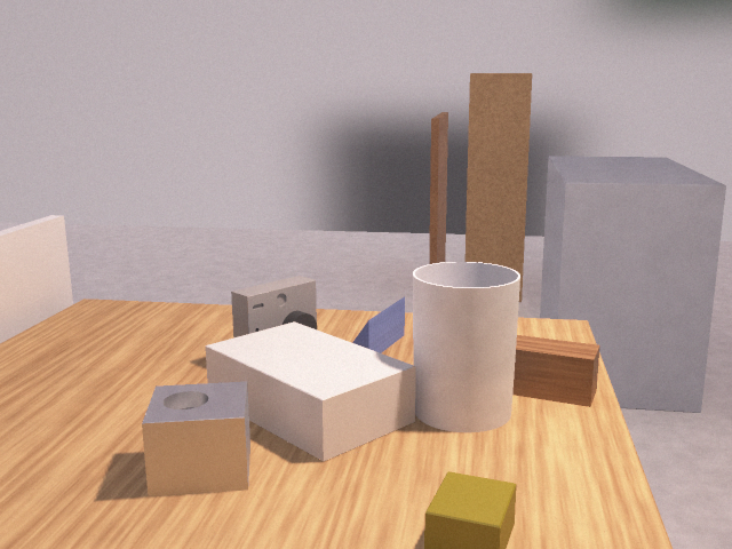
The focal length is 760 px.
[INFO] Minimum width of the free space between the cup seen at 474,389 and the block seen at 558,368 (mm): 12
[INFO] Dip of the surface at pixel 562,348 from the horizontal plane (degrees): 0
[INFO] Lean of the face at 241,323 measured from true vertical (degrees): 0
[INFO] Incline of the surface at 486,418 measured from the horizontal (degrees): 89
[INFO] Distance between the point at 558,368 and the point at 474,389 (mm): 116
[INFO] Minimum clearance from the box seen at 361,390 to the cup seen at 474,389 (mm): 6
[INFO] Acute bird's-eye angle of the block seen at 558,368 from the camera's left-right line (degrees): 24
